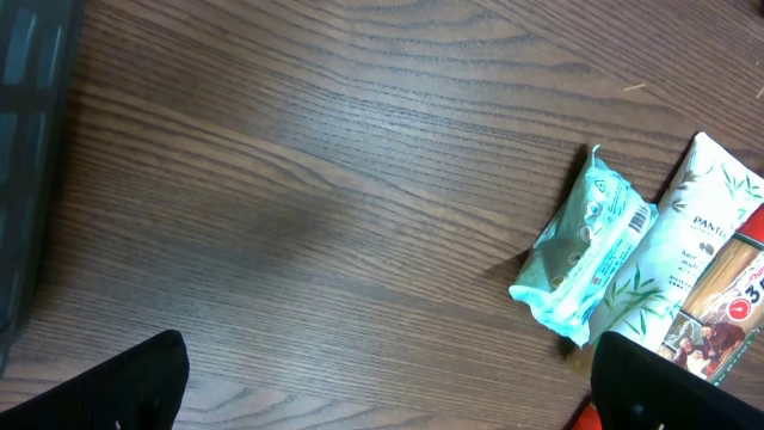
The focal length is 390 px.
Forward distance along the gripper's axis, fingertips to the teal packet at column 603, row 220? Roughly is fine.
Roughly 0.16 meters.
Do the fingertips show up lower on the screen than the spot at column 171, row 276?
Yes.
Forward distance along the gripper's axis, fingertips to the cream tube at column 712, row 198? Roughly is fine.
Roughly 0.19 meters.
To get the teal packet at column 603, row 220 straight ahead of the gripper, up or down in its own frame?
You'd move down.
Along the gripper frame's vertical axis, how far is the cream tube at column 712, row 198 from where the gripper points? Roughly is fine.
You'd move 0.04 meters down.
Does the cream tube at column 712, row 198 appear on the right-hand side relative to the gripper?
Yes.
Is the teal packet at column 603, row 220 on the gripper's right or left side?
That's right.
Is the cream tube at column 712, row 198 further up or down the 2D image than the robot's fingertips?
In the 2D image, the cream tube at column 712, row 198 appears further up.
